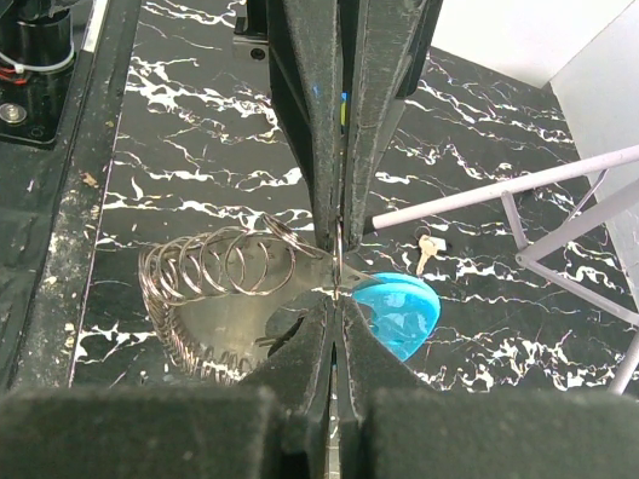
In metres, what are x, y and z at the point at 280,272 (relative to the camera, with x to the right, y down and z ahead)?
(-0.013, 0.011, 0.161)

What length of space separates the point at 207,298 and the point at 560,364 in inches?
20.29

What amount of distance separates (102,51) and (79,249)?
0.733 feet

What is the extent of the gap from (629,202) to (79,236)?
19.64 inches

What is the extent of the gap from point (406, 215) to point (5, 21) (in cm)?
37.7

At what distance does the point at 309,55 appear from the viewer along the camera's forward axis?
139 millimetres

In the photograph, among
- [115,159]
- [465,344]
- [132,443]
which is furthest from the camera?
[465,344]

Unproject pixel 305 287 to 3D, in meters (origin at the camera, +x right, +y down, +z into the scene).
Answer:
(-0.005, 0.016, 0.161)

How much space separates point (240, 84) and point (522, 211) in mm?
412

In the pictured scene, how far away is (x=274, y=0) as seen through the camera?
0.153 m

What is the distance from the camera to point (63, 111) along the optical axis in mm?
438

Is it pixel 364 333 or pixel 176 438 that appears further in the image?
pixel 364 333

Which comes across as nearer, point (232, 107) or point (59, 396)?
point (59, 396)

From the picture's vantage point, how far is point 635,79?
0.728m

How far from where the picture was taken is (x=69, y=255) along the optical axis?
1.285ft

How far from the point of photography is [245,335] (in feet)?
0.549

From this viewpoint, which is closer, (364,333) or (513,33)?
(364,333)

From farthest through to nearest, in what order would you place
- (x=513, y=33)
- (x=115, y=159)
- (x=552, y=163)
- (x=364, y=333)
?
(x=513, y=33) → (x=552, y=163) → (x=115, y=159) → (x=364, y=333)

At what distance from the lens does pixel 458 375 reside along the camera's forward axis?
0.476 m

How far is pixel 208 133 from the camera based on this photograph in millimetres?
491

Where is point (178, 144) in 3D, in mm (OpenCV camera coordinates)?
(-137, -93, 470)

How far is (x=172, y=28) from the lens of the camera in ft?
1.766

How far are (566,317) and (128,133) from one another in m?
0.550
